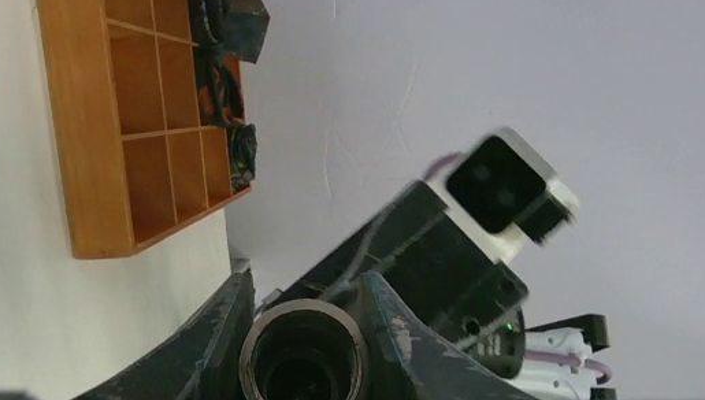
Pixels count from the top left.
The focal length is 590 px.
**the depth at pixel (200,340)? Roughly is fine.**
I'd estimate 4 in.

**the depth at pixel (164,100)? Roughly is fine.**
I'd estimate 21 in.

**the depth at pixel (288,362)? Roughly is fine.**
I'd estimate 5 in.

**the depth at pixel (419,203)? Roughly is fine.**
I'd estimate 11 in.

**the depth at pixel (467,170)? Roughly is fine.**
I'd estimate 12 in.

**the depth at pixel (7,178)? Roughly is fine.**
I'd estimate 14 in.

